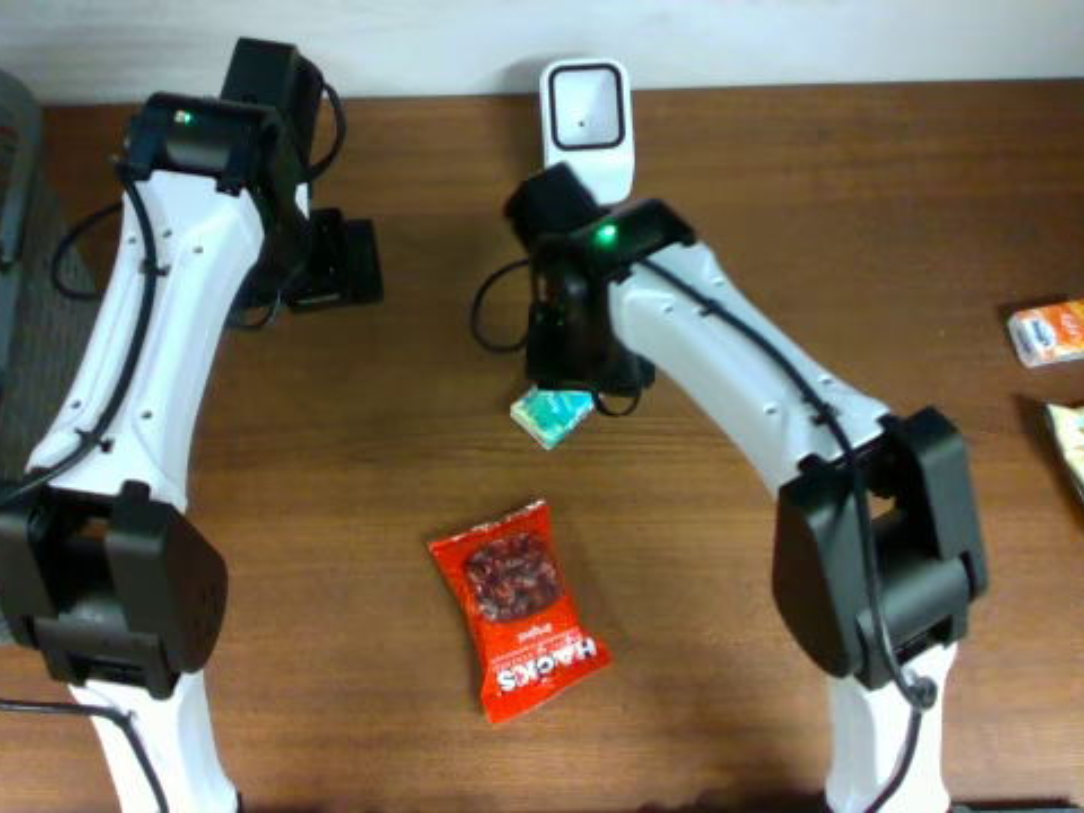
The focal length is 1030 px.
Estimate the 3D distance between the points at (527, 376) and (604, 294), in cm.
17.6
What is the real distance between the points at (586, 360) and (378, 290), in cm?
16.1
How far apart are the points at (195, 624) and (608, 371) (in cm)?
38.5
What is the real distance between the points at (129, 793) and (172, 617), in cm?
18.8
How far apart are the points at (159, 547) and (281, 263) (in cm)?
26.9
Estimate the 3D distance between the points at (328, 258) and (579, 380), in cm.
21.3
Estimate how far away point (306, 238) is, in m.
0.693
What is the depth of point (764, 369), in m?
0.543
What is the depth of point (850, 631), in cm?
50.5
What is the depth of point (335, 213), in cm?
74.3
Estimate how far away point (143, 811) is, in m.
0.621
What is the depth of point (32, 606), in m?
0.499
